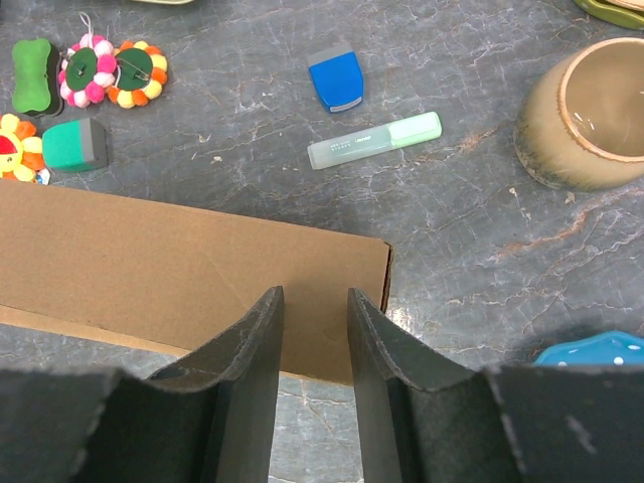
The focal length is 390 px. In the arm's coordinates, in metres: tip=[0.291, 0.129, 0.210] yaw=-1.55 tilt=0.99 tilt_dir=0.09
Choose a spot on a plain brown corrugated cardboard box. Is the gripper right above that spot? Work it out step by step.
Plain brown corrugated cardboard box: at (131, 272)
Going straight down, the gripper lands at: (316, 297)
Gap right in the picture ~ -0.073 m
Gap up in the picture ~ 0.010 m
Picture right, in the arm's axes = (cos(yaw), sin(yaw)) = (cos(-1.55), sin(-1.55)) = (0.021, -1.000)
Picture up, in the arm's axes = (-sin(yaw), cos(yaw)) = (1.000, 0.021)
Move = gap right * picture right + gap up * picture up = -0.073 * (0.021, -1.000) + 0.010 * (1.000, 0.021) = (0.008, 0.073) m
Goal = tip + move = (0.291, 0.129) + (0.008, 0.073) = (0.299, 0.202) m
Distance to move = sqrt(0.008**2 + 0.073**2) = 0.073 m
Lined up (within 0.02 m)? 0.073 >= 0.02, so no
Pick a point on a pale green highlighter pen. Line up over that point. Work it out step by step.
Pale green highlighter pen: at (421, 128)
Going straight down, the gripper lands at: (316, 297)
Gap right in the picture ~ 0.072 m
Gap up in the picture ~ 0.140 m
Picture right, in the arm's axes = (cos(yaw), sin(yaw)) = (cos(-1.55), sin(-1.55)) = (0.021, -1.000)
Picture up, in the arm's axes = (-sin(yaw), cos(yaw)) = (1.000, 0.021)
Move = gap right * picture right + gap up * picture up = 0.072 * (0.021, -1.000) + 0.140 * (1.000, 0.021) = (0.142, -0.069) m
Goal = tip + move = (0.291, 0.129) + (0.142, -0.069) = (0.433, 0.060) m
Distance to move = sqrt(0.142**2 + (-0.069)**2) = 0.158 m
Already lined up (within 0.02 m)? 0.158 >= 0.02, so no
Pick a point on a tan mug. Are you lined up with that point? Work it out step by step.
Tan mug: at (571, 155)
Going straight down, the gripper lands at: (316, 297)
Gap right in the picture ~ 0.161 m
Gap up in the picture ~ 0.091 m
Picture right, in the arm's axes = (cos(yaw), sin(yaw)) = (cos(-1.55), sin(-1.55)) = (0.021, -1.000)
Picture up, in the arm's axes = (-sin(yaw), cos(yaw)) = (1.000, 0.021)
Move = gap right * picture right + gap up * picture up = 0.161 * (0.021, -1.000) + 0.091 * (1.000, 0.021) = (0.094, -0.159) m
Goal = tip + move = (0.291, 0.129) + (0.094, -0.159) = (0.385, -0.030) m
Distance to move = sqrt(0.094**2 + (-0.159)**2) = 0.185 m
Lined up (within 0.02 m)? 0.185 >= 0.02, so no
